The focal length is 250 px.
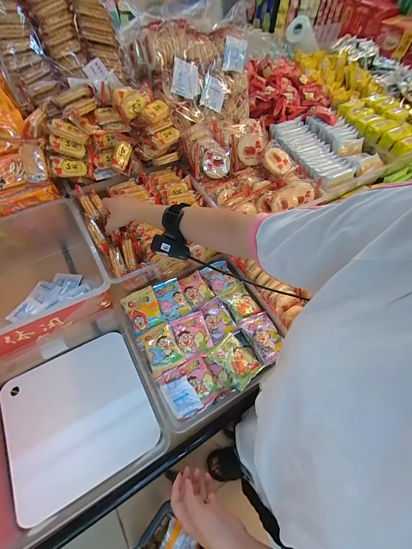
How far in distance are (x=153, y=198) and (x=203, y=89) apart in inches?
13.72

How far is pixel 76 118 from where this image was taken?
564 mm

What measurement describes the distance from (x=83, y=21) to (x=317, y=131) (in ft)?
2.337

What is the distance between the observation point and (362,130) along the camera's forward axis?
0.845m

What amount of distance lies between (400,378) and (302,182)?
0.597 metres

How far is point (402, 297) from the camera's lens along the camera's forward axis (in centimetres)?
18.1

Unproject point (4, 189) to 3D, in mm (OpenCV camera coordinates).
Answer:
(-450, -189, 548)

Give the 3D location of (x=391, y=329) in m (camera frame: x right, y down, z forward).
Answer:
(0.137, 0.040, 0.181)

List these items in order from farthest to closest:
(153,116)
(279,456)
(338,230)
(153,116) > (279,456) > (338,230)

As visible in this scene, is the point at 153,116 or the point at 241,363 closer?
the point at 241,363

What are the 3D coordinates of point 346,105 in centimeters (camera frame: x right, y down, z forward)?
(52.7, -63.4, 91.9)

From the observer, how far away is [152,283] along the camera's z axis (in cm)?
58.1

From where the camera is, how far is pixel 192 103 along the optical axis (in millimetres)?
679

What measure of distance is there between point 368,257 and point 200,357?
0.391m

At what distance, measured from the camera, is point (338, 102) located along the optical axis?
0.946 meters

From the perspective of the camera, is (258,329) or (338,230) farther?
(258,329)

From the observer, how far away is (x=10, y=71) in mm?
558

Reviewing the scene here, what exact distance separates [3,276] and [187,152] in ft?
1.920

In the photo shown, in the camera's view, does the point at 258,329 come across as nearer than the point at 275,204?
Yes

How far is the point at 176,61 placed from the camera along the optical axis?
1.984 ft

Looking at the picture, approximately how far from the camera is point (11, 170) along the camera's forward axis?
538mm

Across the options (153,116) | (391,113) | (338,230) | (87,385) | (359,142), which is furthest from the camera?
(391,113)

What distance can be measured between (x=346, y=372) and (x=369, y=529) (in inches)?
3.75
